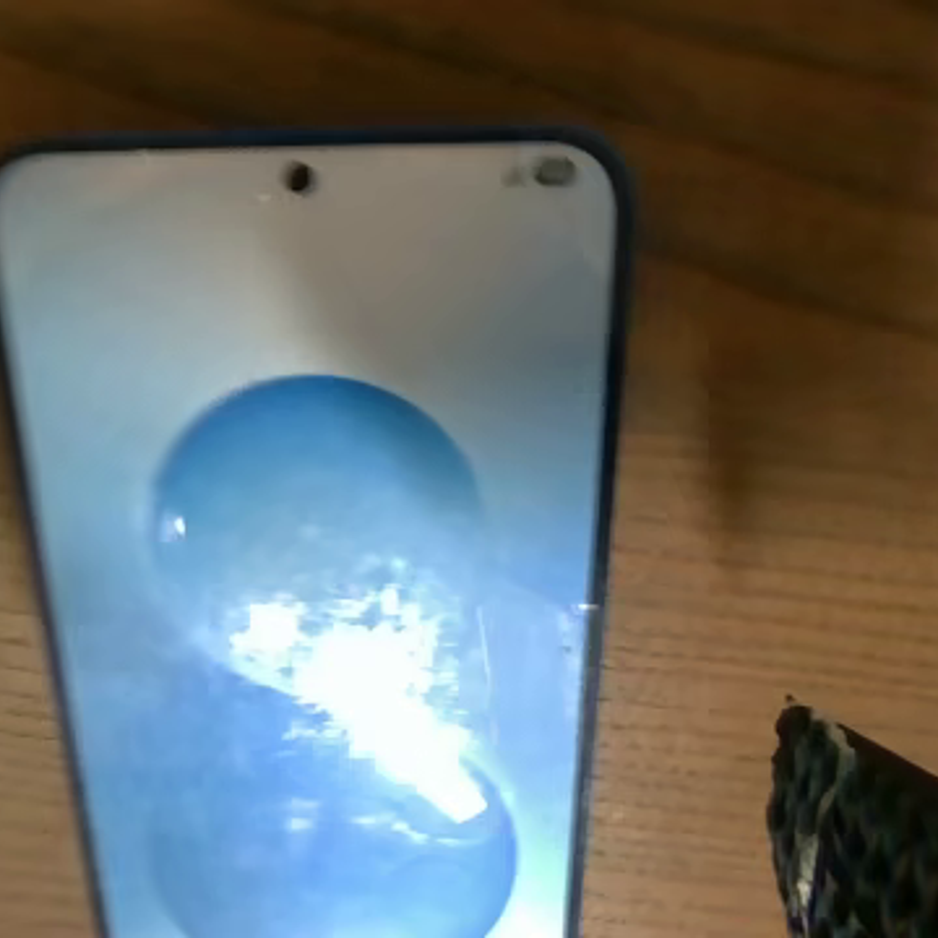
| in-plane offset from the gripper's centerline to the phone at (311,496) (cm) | 0.8 to the left; 2.0 up |
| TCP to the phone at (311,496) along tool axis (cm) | 2.8 |
